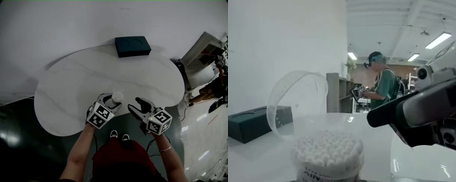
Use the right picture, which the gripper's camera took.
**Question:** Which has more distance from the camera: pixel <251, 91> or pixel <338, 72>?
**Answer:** pixel <338, 72>

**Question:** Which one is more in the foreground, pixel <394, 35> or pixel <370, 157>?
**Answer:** pixel <370, 157>

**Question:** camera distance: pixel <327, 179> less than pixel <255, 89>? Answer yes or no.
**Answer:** yes

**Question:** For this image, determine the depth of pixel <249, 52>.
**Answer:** about 41.0 centimeters

